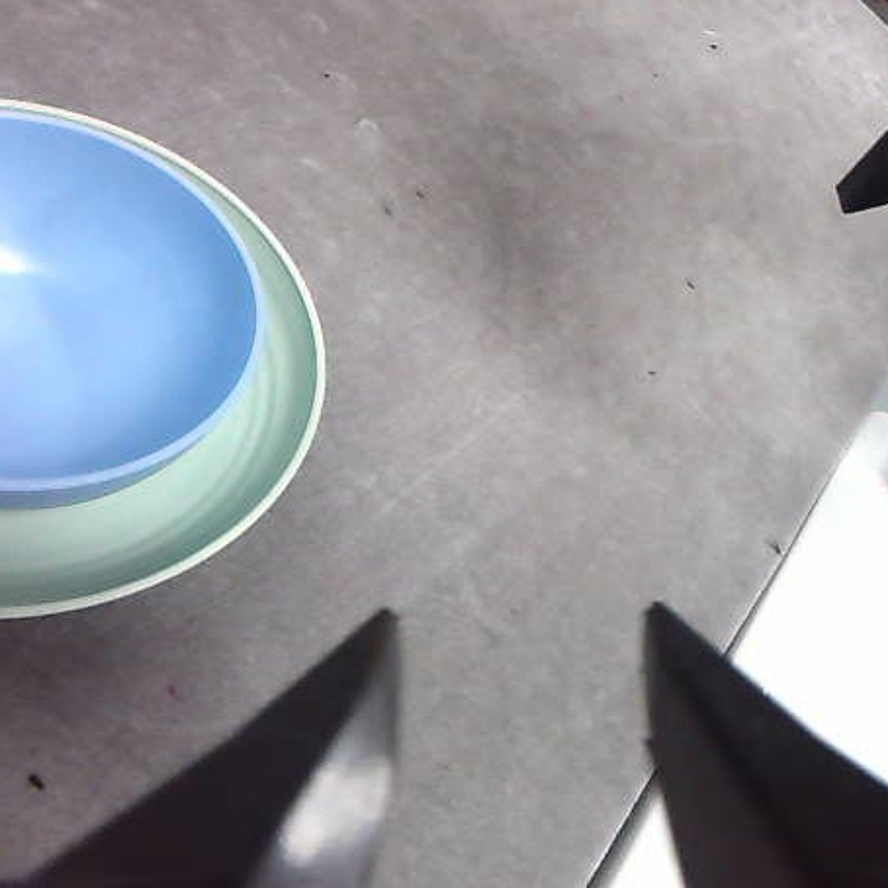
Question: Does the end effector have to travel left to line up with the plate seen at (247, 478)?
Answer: Yes.

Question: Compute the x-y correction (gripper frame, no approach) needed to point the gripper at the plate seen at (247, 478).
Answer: 8.8 cm left and 4.4 cm down.

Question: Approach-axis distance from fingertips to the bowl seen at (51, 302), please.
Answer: About 18.6 cm.

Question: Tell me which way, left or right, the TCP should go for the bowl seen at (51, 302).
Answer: Left.

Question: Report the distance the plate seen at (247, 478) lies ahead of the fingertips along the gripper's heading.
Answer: About 15.1 cm.

